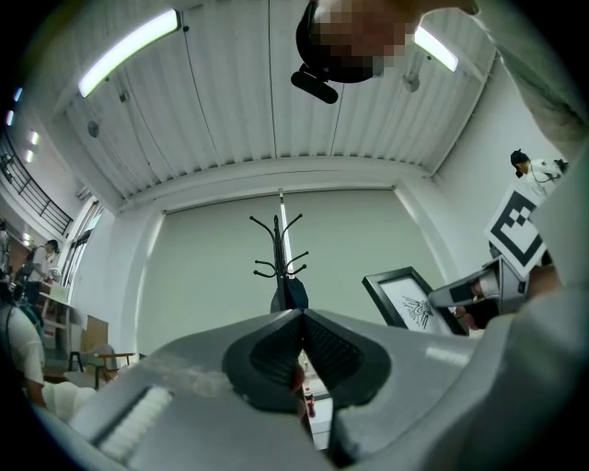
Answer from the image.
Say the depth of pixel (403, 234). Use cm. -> About 142.3 cm.
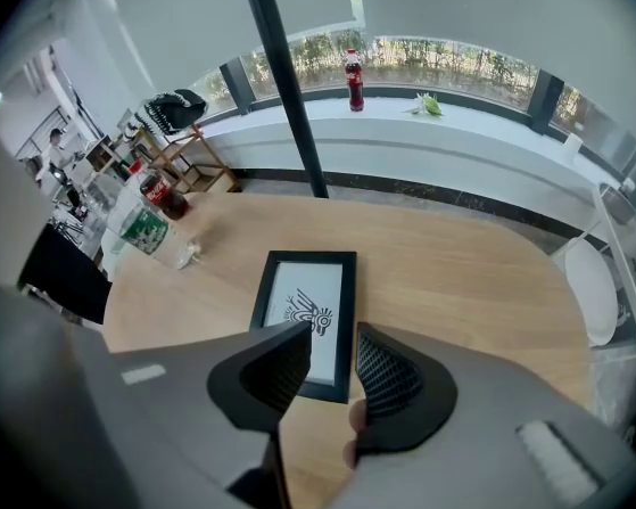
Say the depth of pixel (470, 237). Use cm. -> About 16.9 cm.
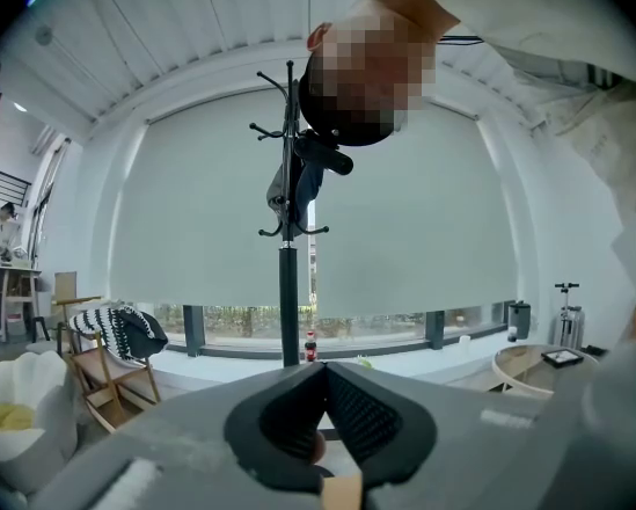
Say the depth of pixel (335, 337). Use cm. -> About 111.3 cm.
